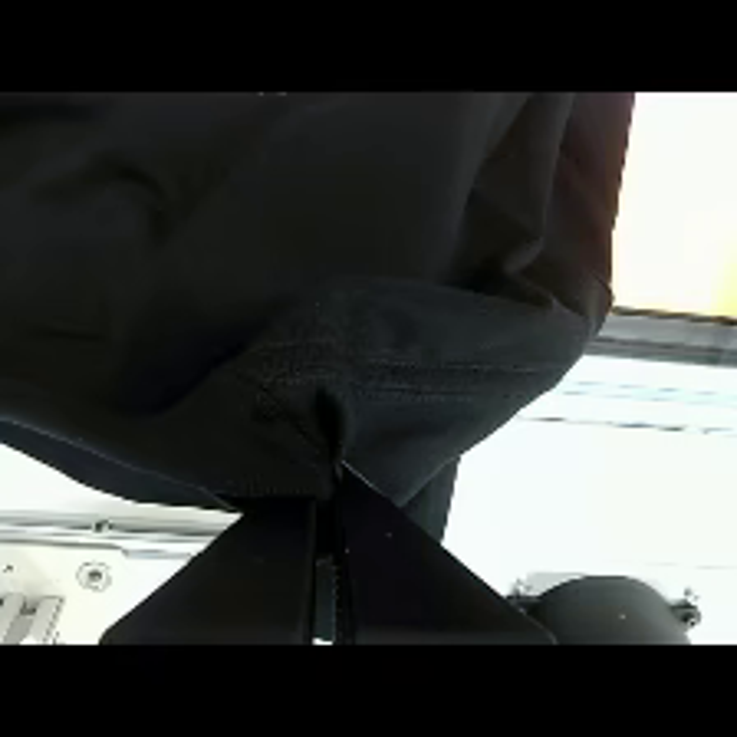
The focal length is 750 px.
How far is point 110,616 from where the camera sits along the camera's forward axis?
0.46m

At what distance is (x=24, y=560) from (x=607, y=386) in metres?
0.34

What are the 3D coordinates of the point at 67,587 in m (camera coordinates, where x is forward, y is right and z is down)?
(0.451, -0.151, 0.108)

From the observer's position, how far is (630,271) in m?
0.37

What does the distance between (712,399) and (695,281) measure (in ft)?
0.23

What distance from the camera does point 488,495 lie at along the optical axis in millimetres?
428

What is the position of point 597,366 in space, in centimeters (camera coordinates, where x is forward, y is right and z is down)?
(39.3, 14.5, -2.1)

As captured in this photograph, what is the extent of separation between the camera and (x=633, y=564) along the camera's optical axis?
451 mm

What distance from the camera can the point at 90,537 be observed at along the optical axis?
43.7cm

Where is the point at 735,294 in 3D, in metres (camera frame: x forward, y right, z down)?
(0.377, 0.206, -0.056)

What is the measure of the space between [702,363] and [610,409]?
0.05 m

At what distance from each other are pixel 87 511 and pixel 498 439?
0.769 feet

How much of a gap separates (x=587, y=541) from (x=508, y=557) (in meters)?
0.05

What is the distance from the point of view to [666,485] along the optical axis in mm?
427

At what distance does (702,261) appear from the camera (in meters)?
0.37

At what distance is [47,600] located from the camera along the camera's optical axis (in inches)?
17.75

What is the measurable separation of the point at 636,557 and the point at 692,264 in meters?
0.18

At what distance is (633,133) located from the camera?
34.1 centimetres
